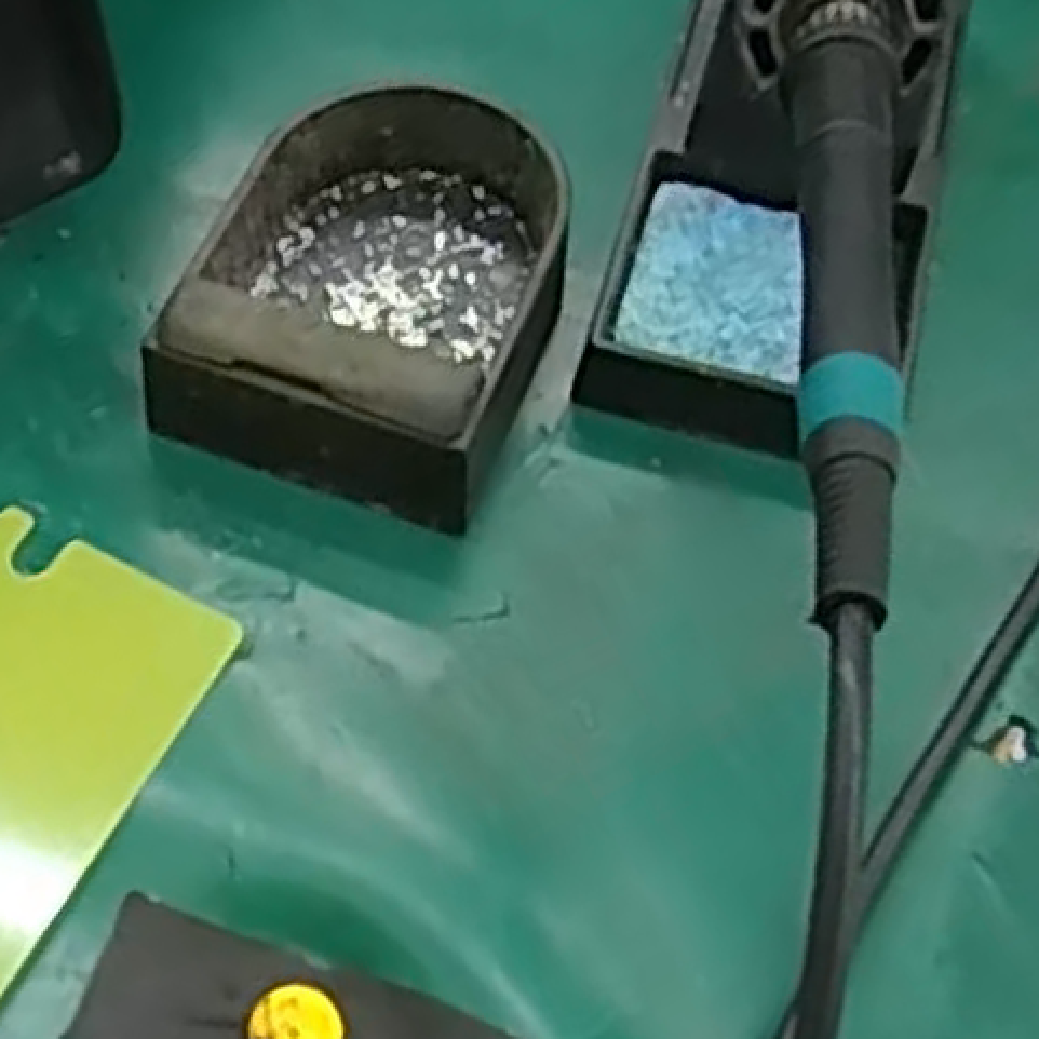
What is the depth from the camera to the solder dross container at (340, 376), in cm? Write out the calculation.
Edge pixels: (456, 91), (294, 482)
Actual size across the line of sight ≈ 9.6 cm
Size in pixels = sqrt((456 - 294)^2 + (482 - 91)^2) = 423 px
Focal length ≈ 1580 px
Distance = focal length * actual size / size in pixels = 1580 * 9.6 / 423 = 35.9 cm
